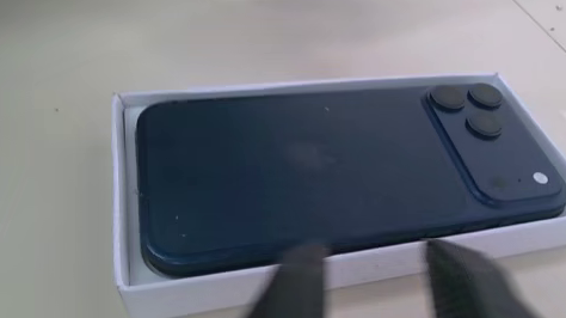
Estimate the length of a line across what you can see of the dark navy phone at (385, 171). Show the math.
True size ≈ 15.7 cm
Endpoints: (139, 192), (546, 158)
Size in the image = √((546 − 139)² + (192 − 158)²) = 408 px
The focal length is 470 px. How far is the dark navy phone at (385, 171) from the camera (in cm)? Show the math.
Depth = focal length × true size / size in the image = 470 × 15.7 / 408 = 18.1 cm
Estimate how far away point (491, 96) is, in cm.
21.0
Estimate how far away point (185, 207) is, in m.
0.149
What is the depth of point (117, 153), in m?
0.160
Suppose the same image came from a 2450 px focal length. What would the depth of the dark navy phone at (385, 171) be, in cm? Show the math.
Depth = focal length × true size / size in the image = 2450 × 15.7 / 408 = 94.3 cm
